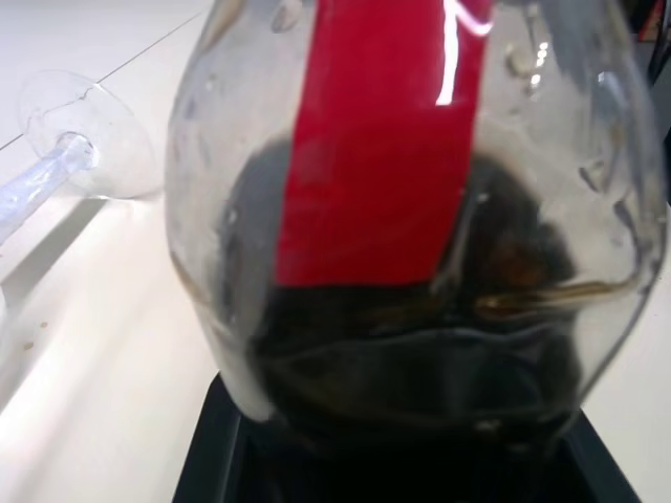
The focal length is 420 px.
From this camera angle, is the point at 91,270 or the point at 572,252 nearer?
the point at 572,252

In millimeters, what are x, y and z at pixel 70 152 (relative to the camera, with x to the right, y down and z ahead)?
(-121, -47, 187)

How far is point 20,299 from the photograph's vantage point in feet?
0.571

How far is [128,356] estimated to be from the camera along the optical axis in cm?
15.3

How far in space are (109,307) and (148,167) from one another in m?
0.084

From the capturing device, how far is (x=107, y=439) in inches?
5.15

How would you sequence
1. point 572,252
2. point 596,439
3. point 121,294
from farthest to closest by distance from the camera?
point 121,294, point 572,252, point 596,439

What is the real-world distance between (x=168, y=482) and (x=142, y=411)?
1.05 inches

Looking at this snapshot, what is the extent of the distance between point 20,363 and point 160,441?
0.223ft

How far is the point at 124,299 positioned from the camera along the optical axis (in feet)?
0.567

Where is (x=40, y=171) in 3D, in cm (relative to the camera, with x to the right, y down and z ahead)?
(-12.5, -3.5, 17.3)

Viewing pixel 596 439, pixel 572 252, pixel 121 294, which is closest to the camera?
pixel 596 439

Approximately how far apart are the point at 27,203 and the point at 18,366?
0.208ft

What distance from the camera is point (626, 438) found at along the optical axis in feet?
0.406

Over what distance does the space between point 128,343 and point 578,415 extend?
0.490ft

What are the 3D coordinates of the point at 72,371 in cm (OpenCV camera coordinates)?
(-9.5, 4.3, 14.9)

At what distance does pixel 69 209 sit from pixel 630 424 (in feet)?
0.860

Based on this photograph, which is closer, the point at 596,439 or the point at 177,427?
the point at 596,439

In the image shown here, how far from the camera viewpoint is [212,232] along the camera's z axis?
129mm

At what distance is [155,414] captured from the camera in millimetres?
137

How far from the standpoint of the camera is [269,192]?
127 millimetres

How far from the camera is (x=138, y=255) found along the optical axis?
19.1 cm

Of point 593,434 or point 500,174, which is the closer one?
point 593,434
